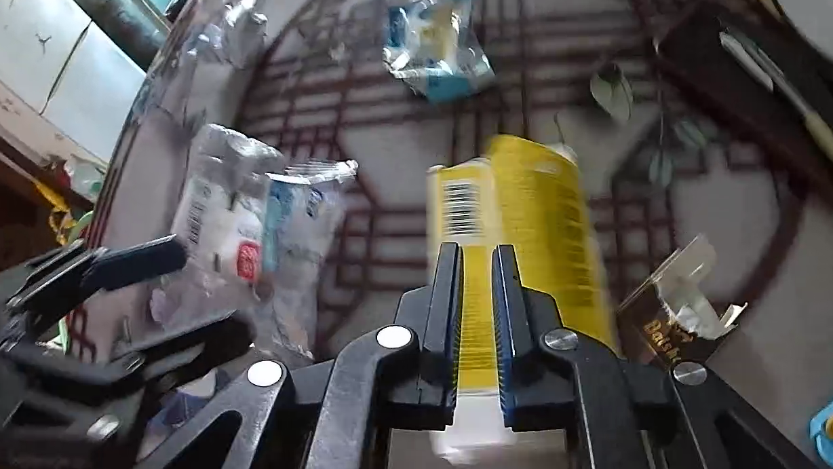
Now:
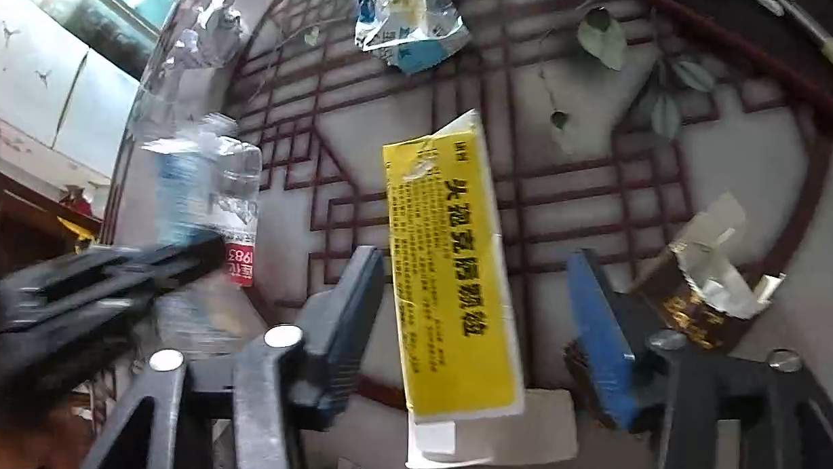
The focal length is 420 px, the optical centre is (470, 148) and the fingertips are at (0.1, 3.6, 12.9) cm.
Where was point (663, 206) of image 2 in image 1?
[652, 245]
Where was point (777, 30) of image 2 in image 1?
[767, 101]
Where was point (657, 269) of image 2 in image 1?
[639, 295]
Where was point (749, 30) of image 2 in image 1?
[741, 99]
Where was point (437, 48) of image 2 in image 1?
[464, 84]
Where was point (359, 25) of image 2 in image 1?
[387, 49]
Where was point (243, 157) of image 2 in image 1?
[267, 159]
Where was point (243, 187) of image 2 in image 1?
[264, 189]
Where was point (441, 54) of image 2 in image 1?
[467, 90]
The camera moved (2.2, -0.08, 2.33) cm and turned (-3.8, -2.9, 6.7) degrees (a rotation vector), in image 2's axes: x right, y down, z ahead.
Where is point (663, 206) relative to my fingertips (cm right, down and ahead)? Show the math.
In image 1: (652, 245)
Lens distortion: too large to triangulate
Depth by eye: about 17.1 cm
Right of the camera: about 8.6 cm
Down from the camera: about 2.6 cm
Offset = (right, down, depth) - fingertips = (8.6, 2.6, 17.1) - (0.1, 3.6, 12.9) = (8.5, -1.0, 4.2) cm
Between the fingers? no
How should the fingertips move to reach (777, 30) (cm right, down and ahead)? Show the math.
In image 1: (767, 101)
Lens distortion: too large to triangulate
Depth by eye: about 16.9 cm
Right of the camera: about 16.0 cm
Down from the camera: about -6.1 cm
Offset = (right, down, depth) - fingertips = (16.0, -6.1, 16.9) - (0.1, 3.6, 12.9) = (15.9, -9.7, 4.0) cm
Between the fingers? no
